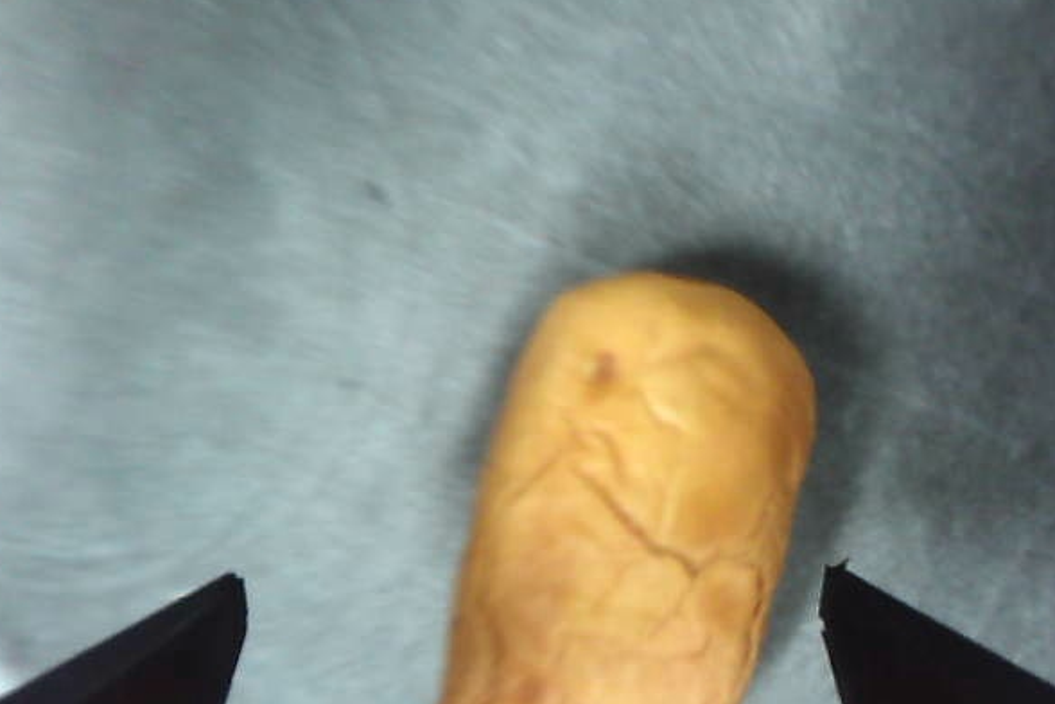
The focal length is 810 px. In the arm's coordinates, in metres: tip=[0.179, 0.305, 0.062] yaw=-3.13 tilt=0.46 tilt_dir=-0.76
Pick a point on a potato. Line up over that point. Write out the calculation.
Potato: at (645, 473)
Going straight down, the gripper lands at: (539, 597)
Offset right in the picture ≈ 0.017 m
Offset up in the picture ≈ 0.021 m
Picture right, in the arm's axes = (cos(yaw), sin(yaw)) = (cos(-3.13), sin(-3.13)) = (-1.000, -0.012)
Picture up, in the arm's axes = (-sin(yaw), cos(yaw)) = (0.012, -1.000)
Move = offset right * picture right + offset up * picture up = 0.017 * (-1.000, -0.012) + 0.021 * (0.012, -1.000) = (-0.017, -0.021) m
Target = tip + move = (0.179, 0.305) + (-0.017, -0.021) = (0.162, 0.284) m
Length of the move = sqrt((-0.017)^2 + (-0.021)^2) = 0.027 m
Lined up before moving (within 0.02 m)? 0.027 >= 0.02, so no
